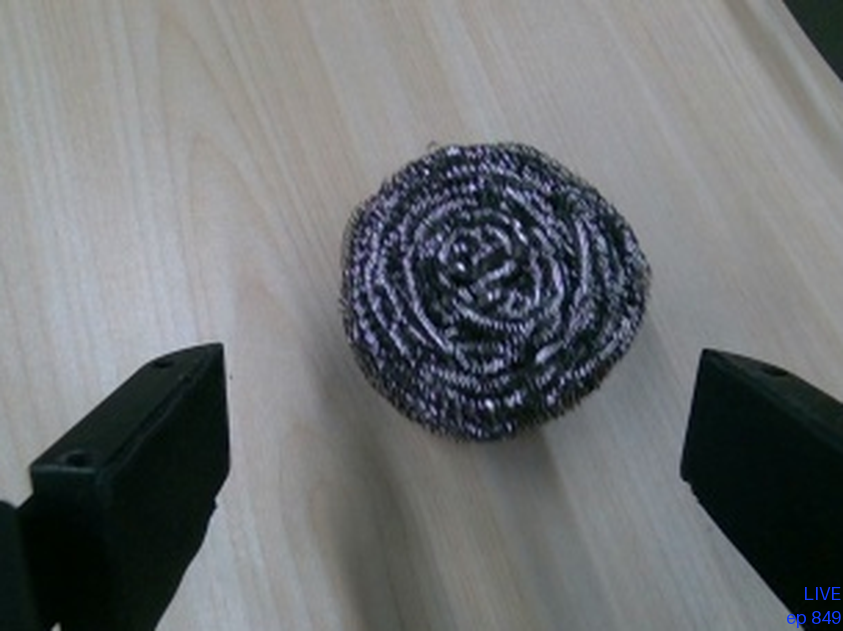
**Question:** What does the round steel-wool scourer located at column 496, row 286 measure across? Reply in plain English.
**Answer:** The round steel-wool scourer located at column 496, row 286 is approximately 5.7 centimeters in width.

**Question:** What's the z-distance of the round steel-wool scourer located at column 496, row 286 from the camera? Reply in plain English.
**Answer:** The camera sees the round steel-wool scourer located at column 496, row 286 at a depth of 10.9 centimeters.

